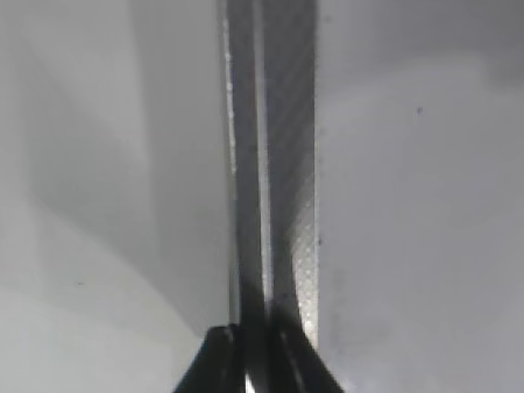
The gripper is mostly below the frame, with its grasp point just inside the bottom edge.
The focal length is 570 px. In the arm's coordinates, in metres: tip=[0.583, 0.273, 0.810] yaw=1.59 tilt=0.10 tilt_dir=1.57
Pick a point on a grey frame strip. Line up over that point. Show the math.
Grey frame strip: at (276, 133)
Spot straight below the gripper: (254, 361)
Offset right in the image ≈ 0.003 m
Offset up in the image ≈ 0.052 m
Image right, in the arm's axes = (cos(yaw), sin(yaw)) = (cos(1.59), sin(1.59)) = (-0.019, 1.000)
Image up, in the arm's axes = (-sin(yaw), cos(yaw)) = (-1.000, -0.019)
Move = offset right · image right + offset up · image up = 0.003 · (-0.019, 1.000) + 0.052 · (-1.000, -0.019) = (-0.052, 0.002) m
Goal = tip + move = (0.583, 0.273) + (-0.052, 0.002) = (0.531, 0.275) m
Length of the move = √((-0.052)² + 0.002²) = 0.052 m
Lined up before moving (within 0.02 m)? 0.052 ≥ 0.02, so no
